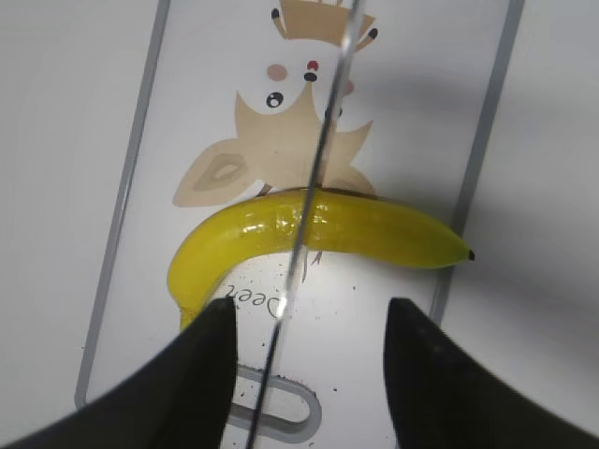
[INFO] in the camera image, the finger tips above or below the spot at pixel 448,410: above
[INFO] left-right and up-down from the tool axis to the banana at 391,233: right 4.6 cm, down 2.9 cm
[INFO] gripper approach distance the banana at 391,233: 12.6 cm
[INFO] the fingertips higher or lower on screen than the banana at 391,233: lower
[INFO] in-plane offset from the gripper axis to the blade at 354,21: right 2.9 cm, up 7.8 cm
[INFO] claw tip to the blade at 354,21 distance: 21.6 cm
